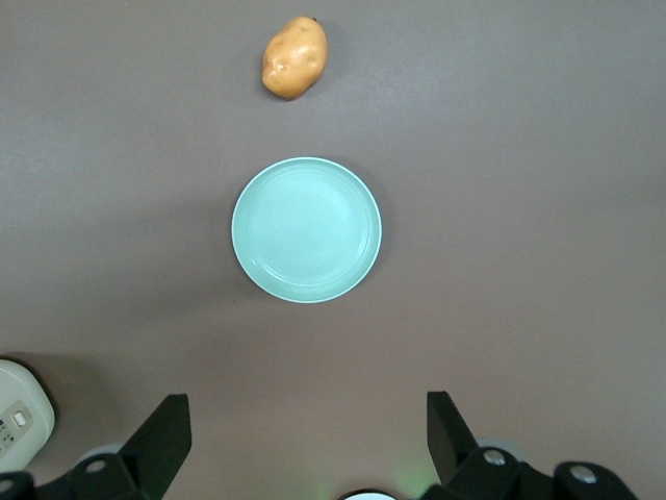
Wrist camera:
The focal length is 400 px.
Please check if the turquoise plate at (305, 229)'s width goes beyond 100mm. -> yes
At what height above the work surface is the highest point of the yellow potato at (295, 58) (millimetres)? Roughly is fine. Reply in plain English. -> Measured up from the work surface, the highest point of the yellow potato at (295, 58) is at 51mm.
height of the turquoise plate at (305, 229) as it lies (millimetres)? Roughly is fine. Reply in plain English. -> The turquoise plate at (305, 229) stands 19mm high.
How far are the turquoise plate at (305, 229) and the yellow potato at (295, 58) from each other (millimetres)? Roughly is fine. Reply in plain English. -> The turquoise plate at (305, 229) and the yellow potato at (295, 58) sit about 210mm from each other.
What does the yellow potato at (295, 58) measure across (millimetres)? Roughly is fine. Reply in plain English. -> Measured across, the yellow potato at (295, 58) comes to 90mm.
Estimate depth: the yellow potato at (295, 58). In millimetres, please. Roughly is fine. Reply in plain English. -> The yellow potato at (295, 58) sits 447mm from the camera.
